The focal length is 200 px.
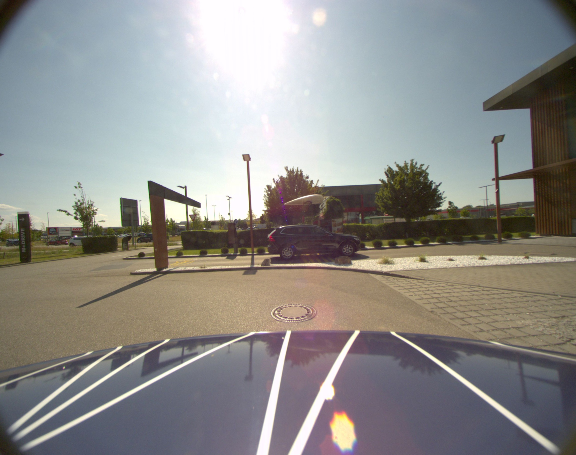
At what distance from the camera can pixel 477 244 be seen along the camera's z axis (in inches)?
466

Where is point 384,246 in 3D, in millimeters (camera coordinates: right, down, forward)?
(6173, 1103, 13101)

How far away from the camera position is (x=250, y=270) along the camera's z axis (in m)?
7.39

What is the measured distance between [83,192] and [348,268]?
918 inches

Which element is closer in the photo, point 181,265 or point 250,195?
point 181,265

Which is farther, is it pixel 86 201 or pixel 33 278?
pixel 86 201

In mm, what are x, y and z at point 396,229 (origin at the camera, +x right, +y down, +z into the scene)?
(9106, 13, 17207)

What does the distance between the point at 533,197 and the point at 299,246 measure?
598 inches

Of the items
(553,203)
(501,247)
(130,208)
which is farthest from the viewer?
(130,208)

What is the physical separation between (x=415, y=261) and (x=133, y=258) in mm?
15637

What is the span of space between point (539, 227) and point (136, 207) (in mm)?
38382

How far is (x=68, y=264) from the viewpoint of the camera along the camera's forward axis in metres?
11.6

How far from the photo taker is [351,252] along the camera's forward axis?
950cm

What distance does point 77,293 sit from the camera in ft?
18.6

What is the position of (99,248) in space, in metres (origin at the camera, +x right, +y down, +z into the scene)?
(-15.88, 1.58, 16.91)

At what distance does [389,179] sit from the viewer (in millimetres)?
17811

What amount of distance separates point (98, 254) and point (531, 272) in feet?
79.9

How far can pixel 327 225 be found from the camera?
12584mm

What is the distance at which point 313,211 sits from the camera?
17578 mm

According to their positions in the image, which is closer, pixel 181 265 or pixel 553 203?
pixel 181 265

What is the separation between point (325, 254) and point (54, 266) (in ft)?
49.0

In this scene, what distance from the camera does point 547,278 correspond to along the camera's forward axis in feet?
16.2

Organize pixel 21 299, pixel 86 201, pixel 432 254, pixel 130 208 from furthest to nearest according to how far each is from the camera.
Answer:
pixel 130 208 → pixel 86 201 → pixel 432 254 → pixel 21 299
